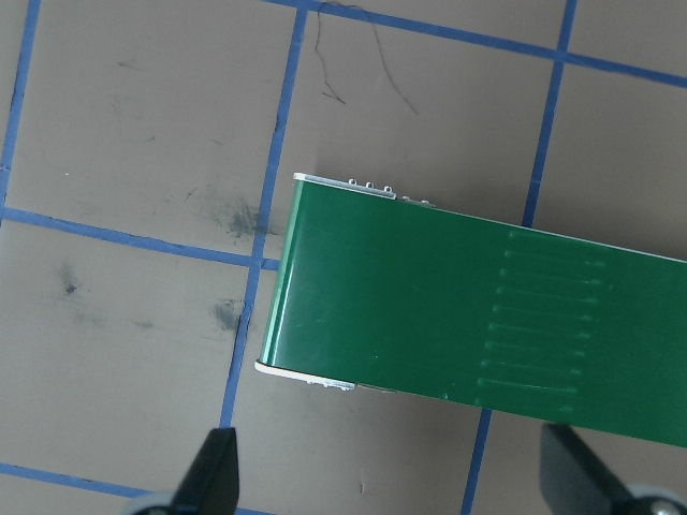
> What's the as-the-crow-flies distance from the surface at (389, 374) to the belt at (462, 302)? Measure in cm. Tell me briefly.
The distance is about 8.2 cm.
> What's the as-the-crow-flies distance from the surface at (499, 226) to the surface at (466, 408)? Measure in cm. Tell me briefly.
The distance is about 18.4 cm.
> What's the as-the-crow-flies distance from the surface at (654, 381) to the surface at (104, 17)? Measure in cm. Tell me briefly.
The distance is about 57.1 cm.
